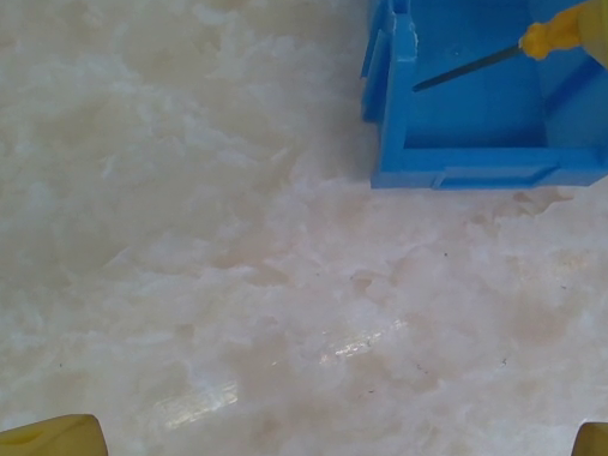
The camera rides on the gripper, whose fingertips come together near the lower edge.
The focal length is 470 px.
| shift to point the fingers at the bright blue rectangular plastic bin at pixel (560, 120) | Right 6 inches, up 1 inch. |
